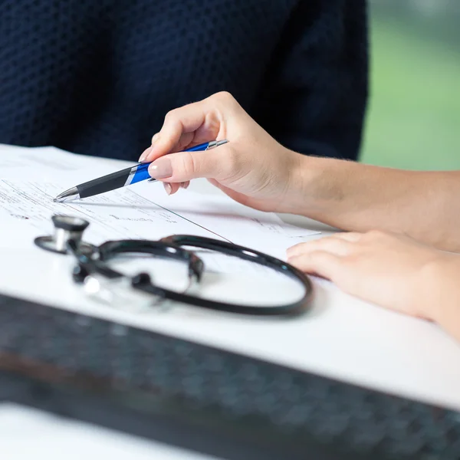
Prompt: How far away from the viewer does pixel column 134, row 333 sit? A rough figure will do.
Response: approximately 21in

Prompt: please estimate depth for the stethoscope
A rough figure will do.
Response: approximately 25in

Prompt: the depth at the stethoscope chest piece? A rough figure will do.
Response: approximately 24in

